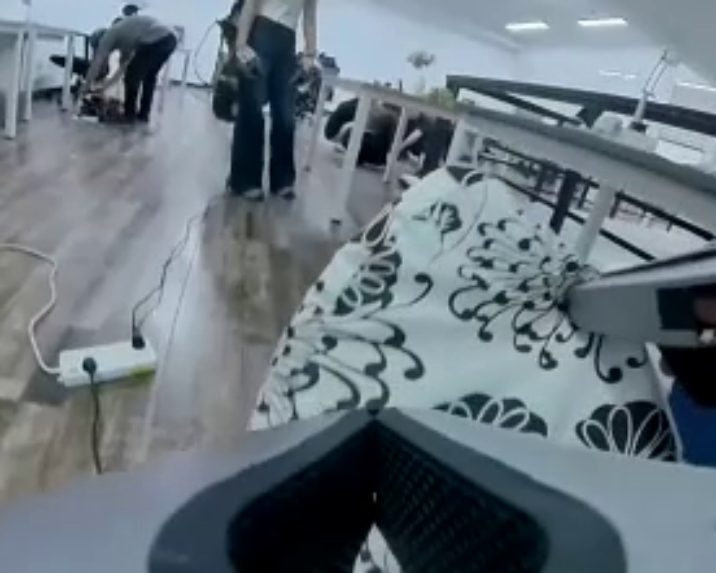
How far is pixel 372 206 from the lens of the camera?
8.424 feet

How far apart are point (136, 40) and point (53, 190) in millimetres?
2131

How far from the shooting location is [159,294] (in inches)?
46.32

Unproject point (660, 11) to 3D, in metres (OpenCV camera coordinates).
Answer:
(3.113, -2.665, 2.741)

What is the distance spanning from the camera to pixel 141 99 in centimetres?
317.6

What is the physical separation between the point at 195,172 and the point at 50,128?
1.419m

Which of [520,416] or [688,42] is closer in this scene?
[520,416]

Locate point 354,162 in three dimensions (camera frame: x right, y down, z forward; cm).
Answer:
(-2.2, -66.5, 201.5)

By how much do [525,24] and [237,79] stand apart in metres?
5.147

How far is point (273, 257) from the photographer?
1584 mm

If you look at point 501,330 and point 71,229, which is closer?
point 501,330

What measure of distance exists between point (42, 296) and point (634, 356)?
1.343m

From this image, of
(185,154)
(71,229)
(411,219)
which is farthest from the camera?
(185,154)

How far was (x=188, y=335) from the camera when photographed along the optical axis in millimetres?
1062

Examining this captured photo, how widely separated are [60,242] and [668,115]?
7.815 ft

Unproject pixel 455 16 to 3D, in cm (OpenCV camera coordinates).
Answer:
(148.6, -402.3, 491.3)

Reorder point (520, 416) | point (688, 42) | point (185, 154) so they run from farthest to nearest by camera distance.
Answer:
1. point (688, 42)
2. point (185, 154)
3. point (520, 416)

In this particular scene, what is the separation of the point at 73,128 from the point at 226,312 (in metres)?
2.630

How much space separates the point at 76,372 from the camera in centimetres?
79.2

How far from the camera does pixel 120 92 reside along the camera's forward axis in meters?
3.126

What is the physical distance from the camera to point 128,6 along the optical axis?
303.0 cm

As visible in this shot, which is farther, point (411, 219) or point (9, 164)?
point (9, 164)

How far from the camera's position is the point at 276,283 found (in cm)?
141.4
